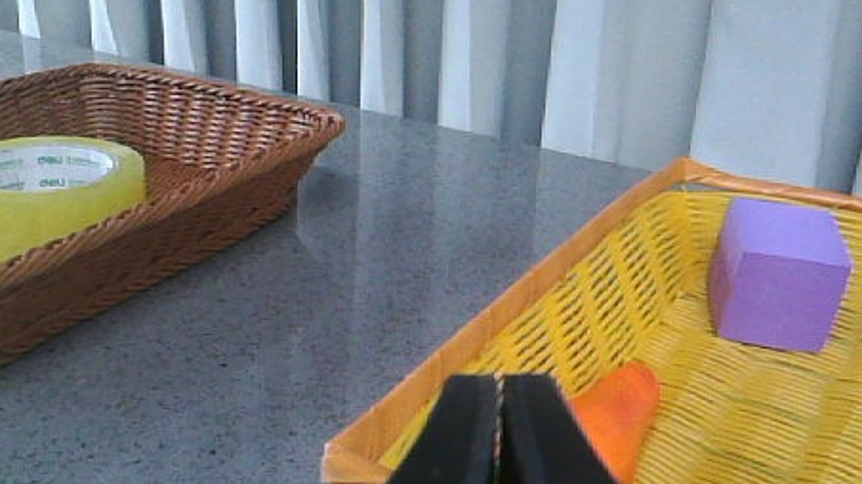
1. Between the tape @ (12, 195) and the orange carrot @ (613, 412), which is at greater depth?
tape
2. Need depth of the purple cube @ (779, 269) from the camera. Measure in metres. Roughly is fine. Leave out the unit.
0.49
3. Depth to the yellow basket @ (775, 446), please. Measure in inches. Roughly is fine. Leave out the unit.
17
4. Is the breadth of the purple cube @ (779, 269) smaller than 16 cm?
yes
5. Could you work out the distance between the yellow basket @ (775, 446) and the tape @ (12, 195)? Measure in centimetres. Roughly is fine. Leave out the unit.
42
